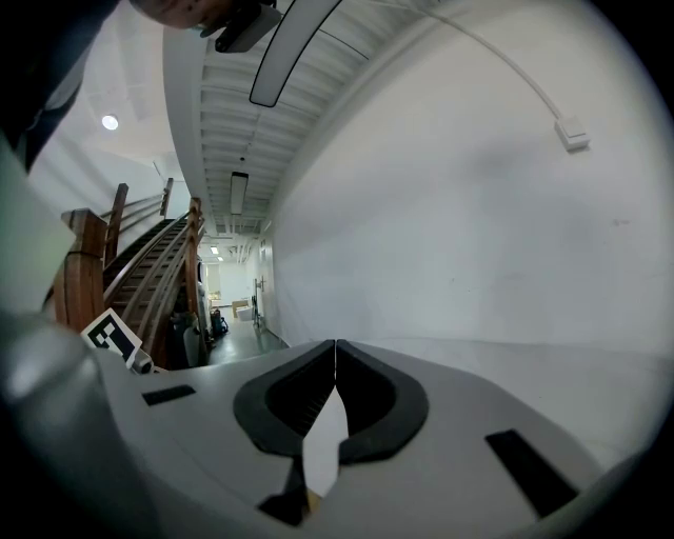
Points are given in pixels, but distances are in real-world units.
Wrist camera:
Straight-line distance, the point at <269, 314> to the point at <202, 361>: 0.97m.
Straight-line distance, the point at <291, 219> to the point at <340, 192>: 0.64m.
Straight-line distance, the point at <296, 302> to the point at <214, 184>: 1.45m.
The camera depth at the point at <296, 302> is 1.25m.
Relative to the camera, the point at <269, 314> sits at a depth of 1.97m.
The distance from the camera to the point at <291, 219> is 1.24m.
